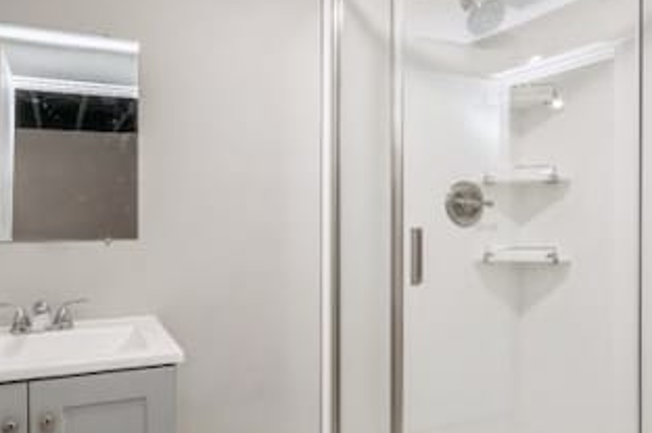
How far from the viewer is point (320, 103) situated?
2.24 metres

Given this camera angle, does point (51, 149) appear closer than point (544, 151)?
Yes

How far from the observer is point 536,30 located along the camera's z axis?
216 centimetres

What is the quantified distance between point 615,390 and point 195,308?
4.99 ft

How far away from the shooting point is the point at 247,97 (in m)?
2.13

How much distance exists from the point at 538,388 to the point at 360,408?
2.51ft

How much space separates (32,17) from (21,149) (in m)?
0.43

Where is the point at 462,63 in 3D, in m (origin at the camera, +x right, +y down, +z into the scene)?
(0.51, -0.57, 2.13)

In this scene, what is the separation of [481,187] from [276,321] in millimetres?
938

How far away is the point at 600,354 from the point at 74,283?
1888 mm

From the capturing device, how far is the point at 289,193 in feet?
7.21

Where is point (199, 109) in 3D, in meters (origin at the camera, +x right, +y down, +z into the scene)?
(-0.46, -0.38, 2.06)

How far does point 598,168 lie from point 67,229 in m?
1.87

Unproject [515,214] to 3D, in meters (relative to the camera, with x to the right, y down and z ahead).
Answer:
(0.75, -0.01, 2.24)

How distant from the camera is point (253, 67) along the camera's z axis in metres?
2.14

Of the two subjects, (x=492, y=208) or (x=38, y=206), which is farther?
(x=492, y=208)

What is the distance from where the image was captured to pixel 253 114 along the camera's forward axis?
84.2 inches

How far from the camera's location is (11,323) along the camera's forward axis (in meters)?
1.79

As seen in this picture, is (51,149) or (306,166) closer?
(51,149)

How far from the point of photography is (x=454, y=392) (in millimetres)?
2188

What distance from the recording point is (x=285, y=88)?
2.19 metres
